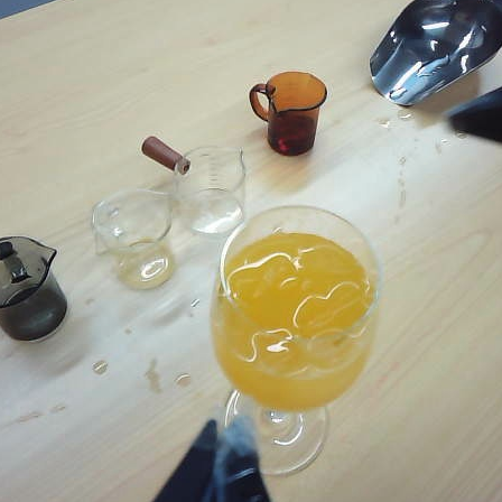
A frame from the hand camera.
The measuring cup at pixel <131, 222> has a width of 0.060 m.
